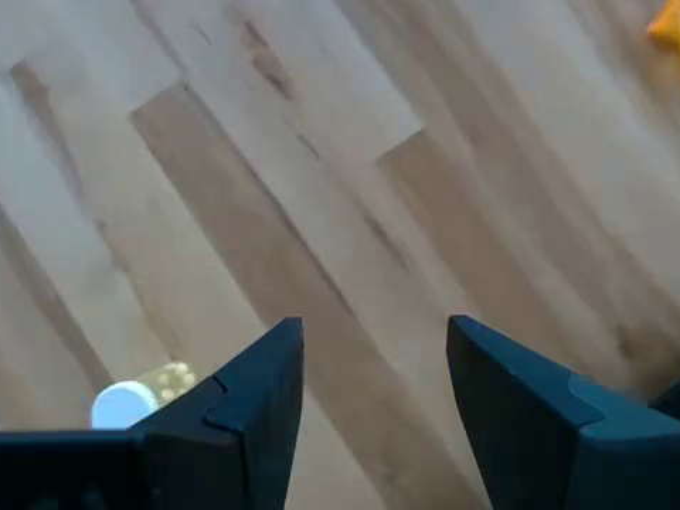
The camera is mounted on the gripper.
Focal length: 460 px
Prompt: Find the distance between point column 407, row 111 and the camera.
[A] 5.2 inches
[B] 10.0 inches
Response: B

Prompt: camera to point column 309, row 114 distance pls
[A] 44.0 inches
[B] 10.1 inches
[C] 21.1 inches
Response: B

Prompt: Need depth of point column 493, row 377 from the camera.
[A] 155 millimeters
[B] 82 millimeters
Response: B

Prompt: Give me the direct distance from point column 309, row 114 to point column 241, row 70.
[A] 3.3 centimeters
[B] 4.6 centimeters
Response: B

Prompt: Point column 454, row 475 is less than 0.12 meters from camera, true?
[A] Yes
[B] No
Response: B

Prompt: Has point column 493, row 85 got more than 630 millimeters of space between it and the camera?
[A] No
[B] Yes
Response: A

